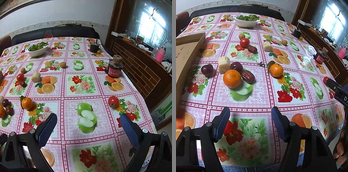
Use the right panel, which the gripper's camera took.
Compare the tomato located at x=244, y=42 with the orange located at x=232, y=79: which one is closer to the camera?
Options: the orange | the tomato

the orange

Tell me the distance between the camera and the spot at pixel x=253, y=20.
Options: 11.7 centimeters | 19.9 centimeters | 33.9 centimeters | 57.6 centimeters

33.9 centimeters

Straight-line distance, the tomato located at x=244, y=42 to the pale chunk located at x=224, y=65?
Options: 12.6 centimeters | 6.1 centimeters

12.6 centimeters

Tell me how far into the scene the table located at x=287, y=84 sits, measured from the camera.
Options: 30.8 centimeters | 20.5 centimeters

20.5 centimeters

